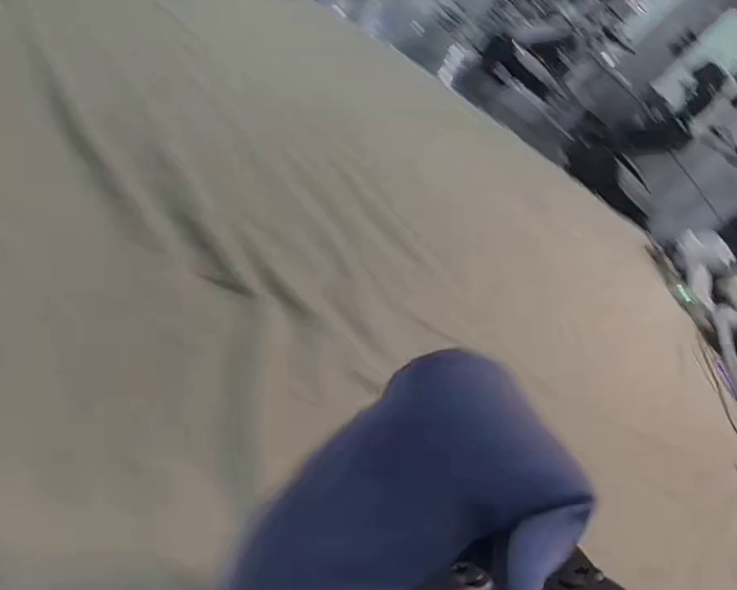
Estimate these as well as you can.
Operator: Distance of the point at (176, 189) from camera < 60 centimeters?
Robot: Yes.
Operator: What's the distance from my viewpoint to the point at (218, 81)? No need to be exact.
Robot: 52 centimeters.
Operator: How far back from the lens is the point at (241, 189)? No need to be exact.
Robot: 42 centimeters.
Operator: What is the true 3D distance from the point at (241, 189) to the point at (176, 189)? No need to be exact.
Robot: 6 centimeters.
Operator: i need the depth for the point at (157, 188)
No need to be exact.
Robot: 37 centimeters.
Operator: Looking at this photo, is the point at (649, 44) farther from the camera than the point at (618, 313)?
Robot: Yes.
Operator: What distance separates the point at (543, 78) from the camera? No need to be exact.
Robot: 350 centimeters.
